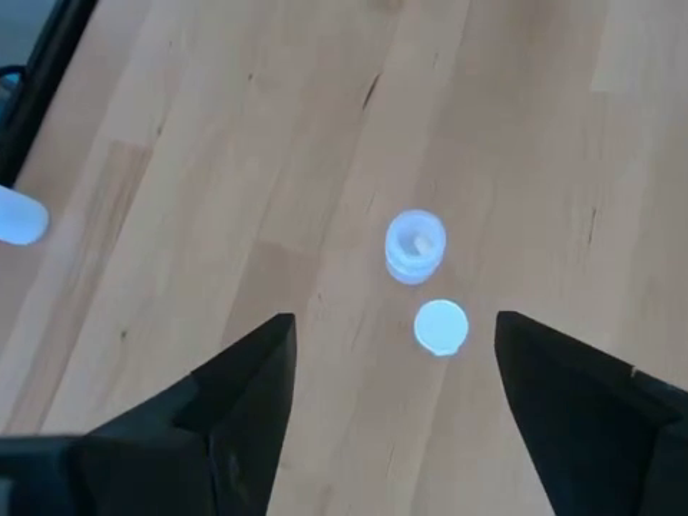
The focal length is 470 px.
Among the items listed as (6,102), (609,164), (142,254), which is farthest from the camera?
(6,102)

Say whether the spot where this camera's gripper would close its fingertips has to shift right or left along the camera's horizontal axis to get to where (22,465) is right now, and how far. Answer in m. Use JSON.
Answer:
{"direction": "left", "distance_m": 0.039}

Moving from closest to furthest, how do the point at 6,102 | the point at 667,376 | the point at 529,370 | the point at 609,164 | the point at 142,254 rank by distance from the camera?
the point at 529,370, the point at 667,376, the point at 609,164, the point at 142,254, the point at 6,102

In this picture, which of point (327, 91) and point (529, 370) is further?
point (327, 91)

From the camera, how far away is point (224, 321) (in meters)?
0.305

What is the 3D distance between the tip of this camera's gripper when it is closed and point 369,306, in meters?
0.187

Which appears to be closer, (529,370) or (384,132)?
(529,370)

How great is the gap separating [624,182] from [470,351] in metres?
0.149

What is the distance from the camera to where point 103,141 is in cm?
34.3

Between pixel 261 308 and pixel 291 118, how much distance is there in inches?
5.31

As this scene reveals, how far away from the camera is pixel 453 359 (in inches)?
11.13

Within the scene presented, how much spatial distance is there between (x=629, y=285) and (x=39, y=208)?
15.61 inches

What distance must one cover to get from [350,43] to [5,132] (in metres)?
0.259

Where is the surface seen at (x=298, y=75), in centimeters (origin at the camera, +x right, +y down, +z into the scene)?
(-3.2, -13.2, 33.5)

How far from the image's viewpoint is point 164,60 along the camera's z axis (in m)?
0.351

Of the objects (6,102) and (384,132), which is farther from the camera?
(6,102)

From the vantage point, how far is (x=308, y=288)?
0.992ft

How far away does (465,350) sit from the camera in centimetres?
28.3

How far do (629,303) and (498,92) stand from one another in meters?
0.162

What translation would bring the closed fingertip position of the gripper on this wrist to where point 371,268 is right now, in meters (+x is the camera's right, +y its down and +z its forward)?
(0.004, -0.010, 0.191)

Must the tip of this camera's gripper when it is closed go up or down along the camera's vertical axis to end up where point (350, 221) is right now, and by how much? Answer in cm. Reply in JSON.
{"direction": "up", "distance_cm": 4.2}

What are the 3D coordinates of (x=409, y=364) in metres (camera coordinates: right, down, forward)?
(0.040, 0.066, 0.285)

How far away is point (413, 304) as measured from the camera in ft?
0.959

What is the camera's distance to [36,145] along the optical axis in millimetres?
350

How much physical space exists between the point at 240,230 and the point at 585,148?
23.7cm

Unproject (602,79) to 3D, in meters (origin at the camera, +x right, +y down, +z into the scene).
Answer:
(0.177, -0.122, 0.307)

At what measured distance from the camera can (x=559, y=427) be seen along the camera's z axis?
8.1 centimetres
